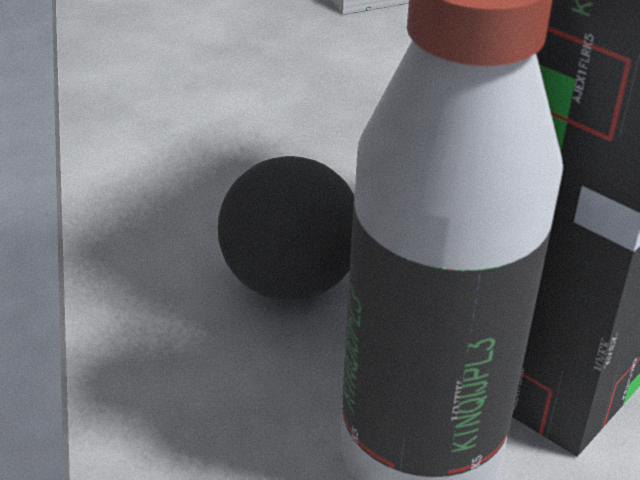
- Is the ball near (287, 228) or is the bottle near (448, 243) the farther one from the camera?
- The ball lies farther out.
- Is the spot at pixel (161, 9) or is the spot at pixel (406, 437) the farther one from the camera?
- The spot at pixel (161, 9) lies farther out.
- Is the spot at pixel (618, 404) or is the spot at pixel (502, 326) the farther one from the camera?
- The spot at pixel (618, 404) lies farther out.
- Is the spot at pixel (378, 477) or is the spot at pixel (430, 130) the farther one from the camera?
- The spot at pixel (378, 477) lies farther out.
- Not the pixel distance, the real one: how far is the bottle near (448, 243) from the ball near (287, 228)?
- Roughly 0.102 metres.
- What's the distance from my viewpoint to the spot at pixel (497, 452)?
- Somewhere near 0.305 metres.
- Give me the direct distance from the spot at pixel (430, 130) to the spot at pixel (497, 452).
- My estimate is 0.111 metres.
